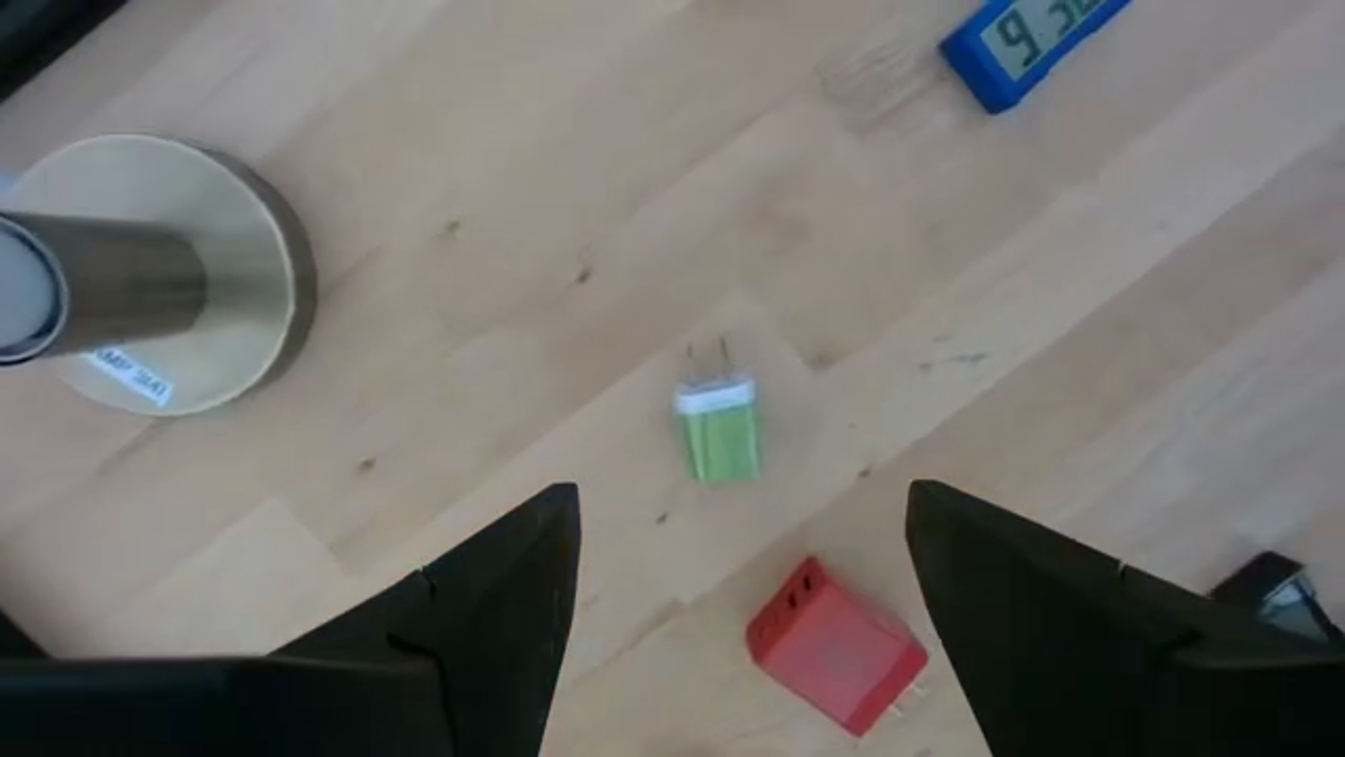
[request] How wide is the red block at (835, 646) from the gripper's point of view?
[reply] ~6.0 centimeters
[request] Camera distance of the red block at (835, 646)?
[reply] ~25.5 centimeters
